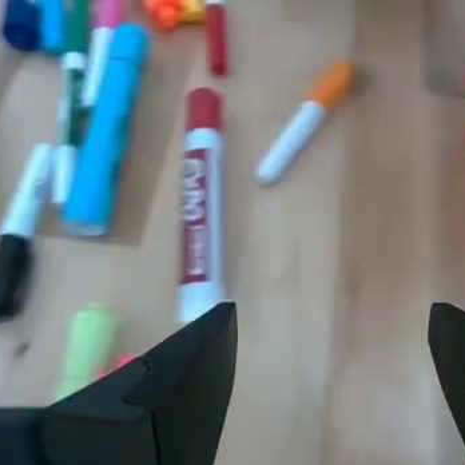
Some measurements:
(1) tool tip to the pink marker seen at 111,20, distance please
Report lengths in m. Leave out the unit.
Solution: 0.217
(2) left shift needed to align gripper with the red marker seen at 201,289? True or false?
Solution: True.
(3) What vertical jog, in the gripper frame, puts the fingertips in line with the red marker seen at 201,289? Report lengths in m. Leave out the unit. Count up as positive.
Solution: -0.020
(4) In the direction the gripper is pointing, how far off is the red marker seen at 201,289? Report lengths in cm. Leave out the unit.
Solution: 5.5
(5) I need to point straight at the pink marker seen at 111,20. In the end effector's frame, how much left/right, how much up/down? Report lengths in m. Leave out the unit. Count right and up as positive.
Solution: (-0.110, 0.087)
